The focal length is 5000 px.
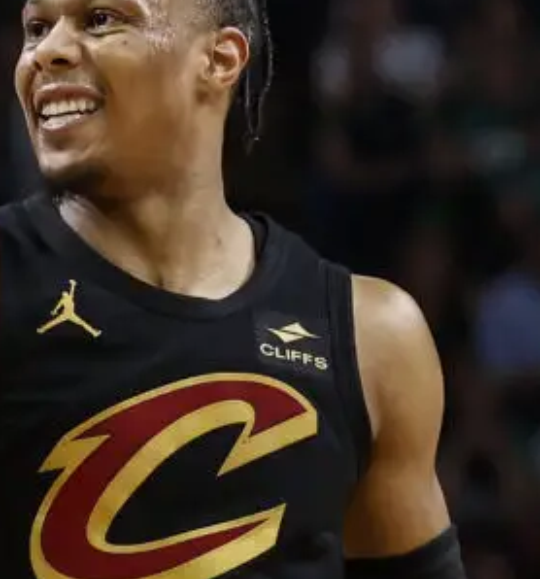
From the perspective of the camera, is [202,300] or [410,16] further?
[410,16]

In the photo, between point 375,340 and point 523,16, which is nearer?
point 375,340

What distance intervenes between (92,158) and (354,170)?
1094 centimetres

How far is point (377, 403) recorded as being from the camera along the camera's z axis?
6.55 m

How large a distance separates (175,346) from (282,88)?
484 inches

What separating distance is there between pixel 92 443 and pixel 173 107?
0.58 m

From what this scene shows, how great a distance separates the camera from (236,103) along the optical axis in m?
6.98

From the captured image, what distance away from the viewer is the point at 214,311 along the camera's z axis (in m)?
6.34

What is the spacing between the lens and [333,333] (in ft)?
21.3

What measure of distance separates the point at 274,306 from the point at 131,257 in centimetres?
20

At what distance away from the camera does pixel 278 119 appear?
60.5 ft

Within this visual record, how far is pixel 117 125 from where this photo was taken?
633 centimetres

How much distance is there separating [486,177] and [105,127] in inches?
451

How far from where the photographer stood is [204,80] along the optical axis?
21.5 ft

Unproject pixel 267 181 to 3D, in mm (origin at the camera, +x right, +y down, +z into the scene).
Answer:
(-11, -391, 18128)

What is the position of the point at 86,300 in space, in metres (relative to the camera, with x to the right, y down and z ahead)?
(-0.23, 0.01, 6.21)

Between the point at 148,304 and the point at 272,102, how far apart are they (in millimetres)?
12270

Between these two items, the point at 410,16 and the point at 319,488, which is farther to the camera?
the point at 410,16

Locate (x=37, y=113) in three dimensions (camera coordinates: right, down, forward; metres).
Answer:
(-0.30, -0.22, 6.36)

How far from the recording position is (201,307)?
6.33 m

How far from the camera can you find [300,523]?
6.20m
